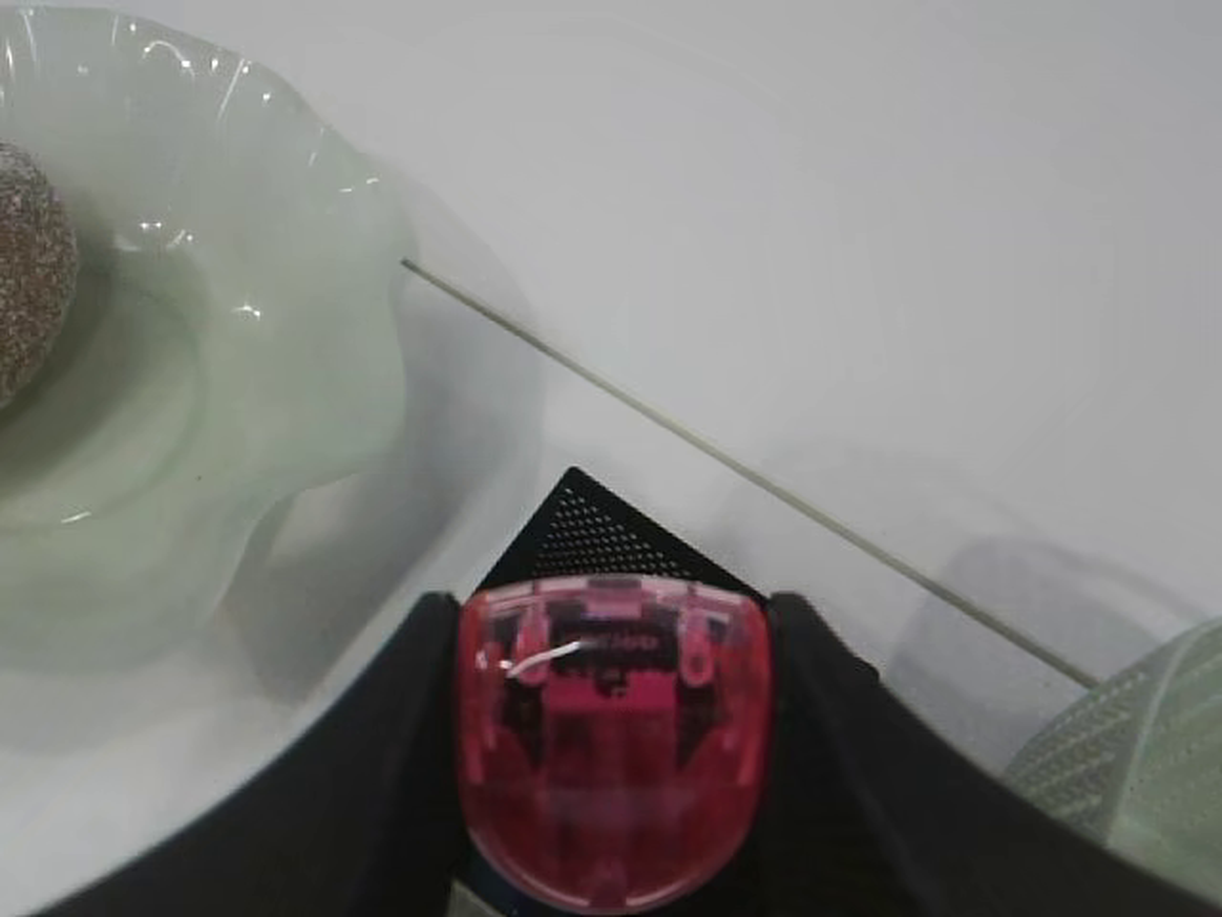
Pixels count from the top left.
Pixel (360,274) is 4.6 centimeters above the table.
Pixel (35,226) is 5.2 centimeters above the table.
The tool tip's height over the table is 15.6 centimeters.
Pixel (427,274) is 0.0 centimeters above the table.
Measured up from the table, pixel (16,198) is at 5.5 centimeters.
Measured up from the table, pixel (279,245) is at 2.4 centimeters.
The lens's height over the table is 27.1 centimeters.
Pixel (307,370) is 2.3 centimeters above the table.
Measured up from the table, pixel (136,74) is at 4.6 centimeters.
